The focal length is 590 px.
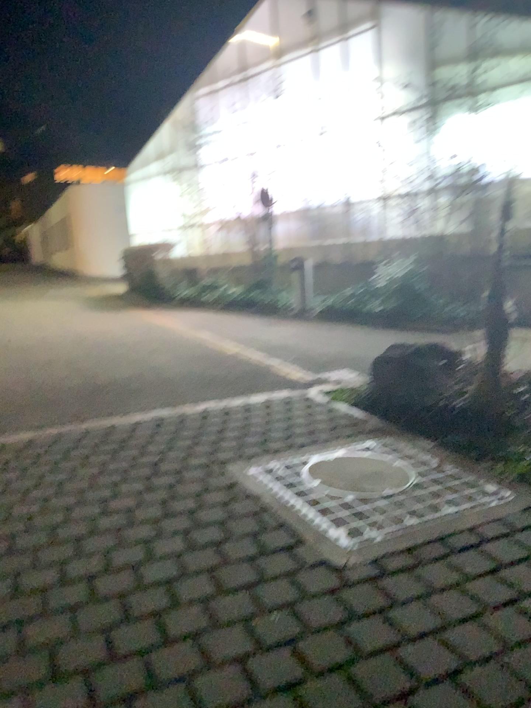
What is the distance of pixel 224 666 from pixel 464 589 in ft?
3.53

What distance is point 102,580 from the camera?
258cm

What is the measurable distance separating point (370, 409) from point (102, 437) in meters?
2.13

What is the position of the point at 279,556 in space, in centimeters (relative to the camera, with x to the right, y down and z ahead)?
(7, 97, 273)

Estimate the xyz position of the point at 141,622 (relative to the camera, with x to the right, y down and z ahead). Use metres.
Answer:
(-0.48, 1.07, 2.29)

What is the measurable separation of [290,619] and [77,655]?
796 millimetres

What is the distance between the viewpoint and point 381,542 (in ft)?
9.37

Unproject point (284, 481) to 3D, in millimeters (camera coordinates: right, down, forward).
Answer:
(124, 813, 3549)

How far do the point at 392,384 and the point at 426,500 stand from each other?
1722mm

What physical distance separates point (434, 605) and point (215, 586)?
900mm

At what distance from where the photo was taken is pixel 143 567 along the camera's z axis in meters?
2.68

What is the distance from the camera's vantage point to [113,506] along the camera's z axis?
3324 mm

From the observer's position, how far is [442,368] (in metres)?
4.79

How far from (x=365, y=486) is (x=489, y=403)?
58.9 inches

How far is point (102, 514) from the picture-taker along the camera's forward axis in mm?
3223

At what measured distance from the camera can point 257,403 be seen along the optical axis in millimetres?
4910

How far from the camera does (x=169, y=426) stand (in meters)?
4.62

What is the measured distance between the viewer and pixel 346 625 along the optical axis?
225 cm
